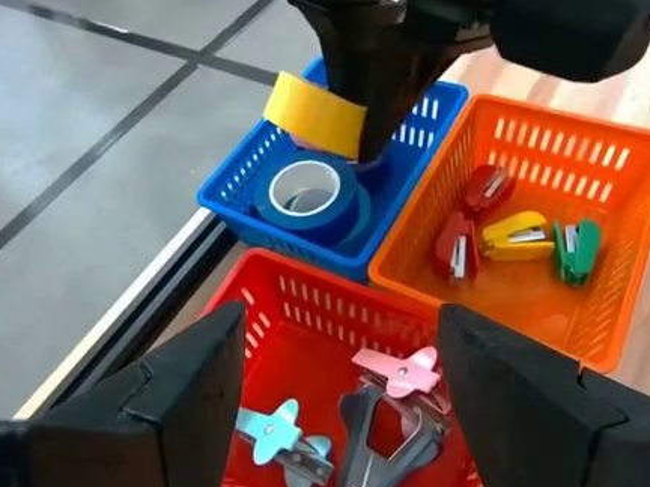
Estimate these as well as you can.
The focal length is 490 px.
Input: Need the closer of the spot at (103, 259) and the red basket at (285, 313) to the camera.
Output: red basket at (285, 313)
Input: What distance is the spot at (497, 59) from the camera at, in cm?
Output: 42
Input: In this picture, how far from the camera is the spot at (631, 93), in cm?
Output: 38
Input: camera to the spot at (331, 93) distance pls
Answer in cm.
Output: 24
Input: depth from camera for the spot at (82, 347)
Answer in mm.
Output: 290
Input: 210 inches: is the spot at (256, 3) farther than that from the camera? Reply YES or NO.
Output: NO
